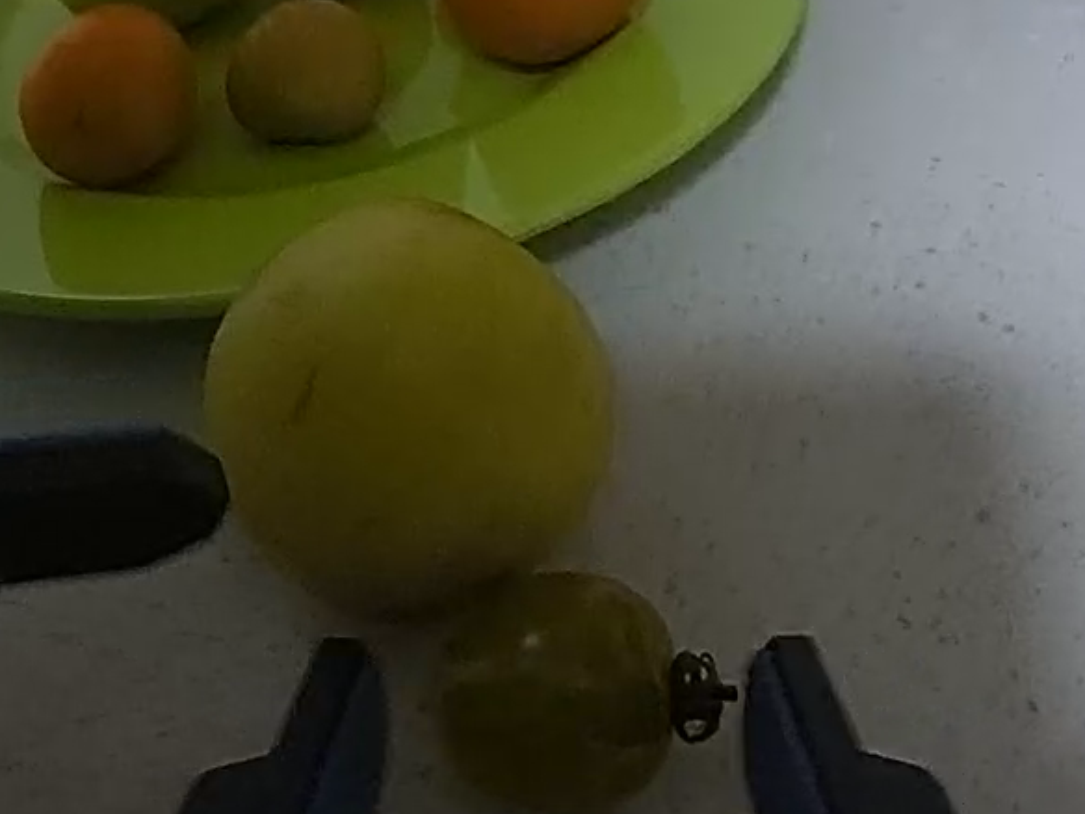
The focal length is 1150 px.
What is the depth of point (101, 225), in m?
0.18
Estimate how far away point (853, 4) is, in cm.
23.8
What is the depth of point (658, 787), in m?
0.13
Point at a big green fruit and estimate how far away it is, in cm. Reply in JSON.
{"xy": [407, 383], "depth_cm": 11.8}
